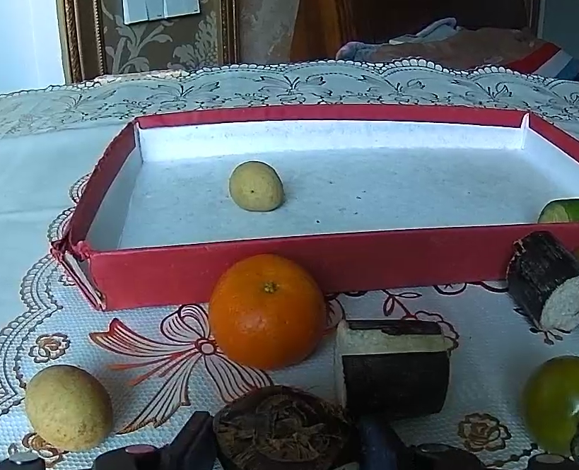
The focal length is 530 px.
How far does the camera sit from the spot at (114,324)?
[A] 21.7 cm
[B] 33.5 cm
Answer: A
Which of these is closer to the viewer: the spot at (307,34) or the spot at (230,274)?
[A] the spot at (307,34)
[B] the spot at (230,274)
Answer: B
At what distance from the camera does the spot at (279,204) appear?
[A] 30.7 cm
[B] 90.1 cm
[C] 52.6 cm
Answer: A
